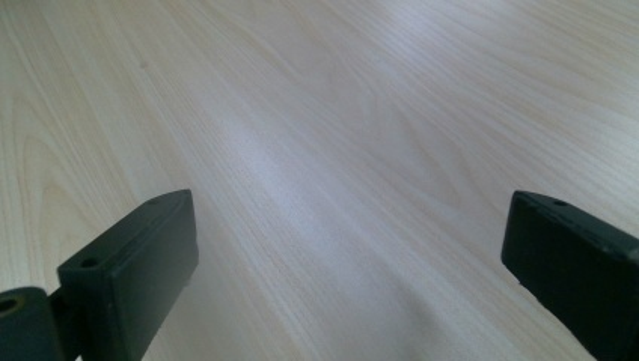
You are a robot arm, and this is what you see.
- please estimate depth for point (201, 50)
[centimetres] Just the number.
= 23.3
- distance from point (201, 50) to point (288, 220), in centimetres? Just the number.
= 14.8
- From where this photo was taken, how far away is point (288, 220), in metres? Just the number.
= 0.166
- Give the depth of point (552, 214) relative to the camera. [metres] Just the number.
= 0.078
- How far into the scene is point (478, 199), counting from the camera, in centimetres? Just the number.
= 16.8
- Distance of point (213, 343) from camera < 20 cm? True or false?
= true
